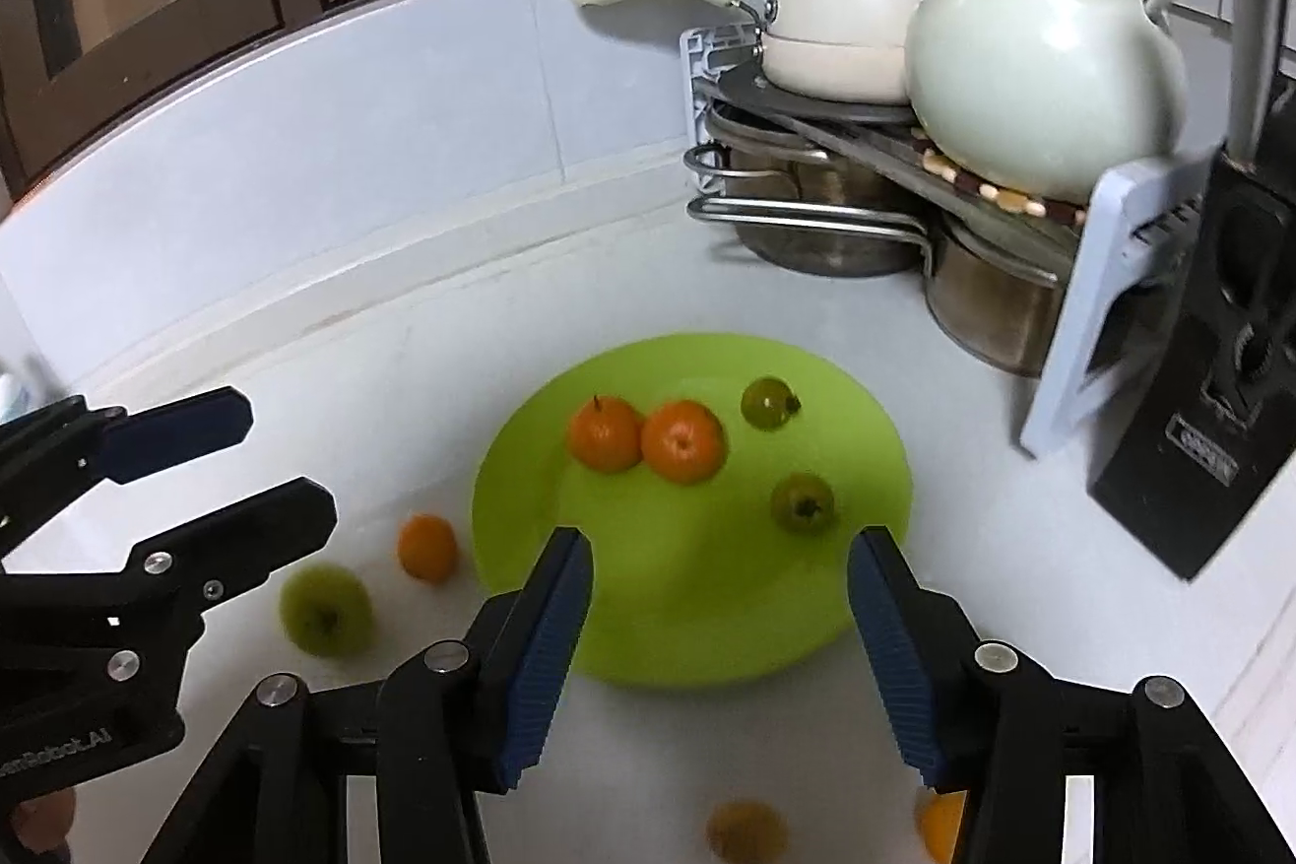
What's the small orange fruit at (680, 438)'s width?
A. 1.0 cm
B. 2.0 cm
C. 4.2 cm
D. 8.7 cm
-> C
What's the camera depth reading for the green plate at (708, 594)?
A. 26.1 cm
B. 48.0 cm
C. 14.2 cm
D. 7.7 cm
-> A
Depth reading at the small orange fruit at (680, 438)?
A. 63.0 cm
B. 29.5 cm
-> B
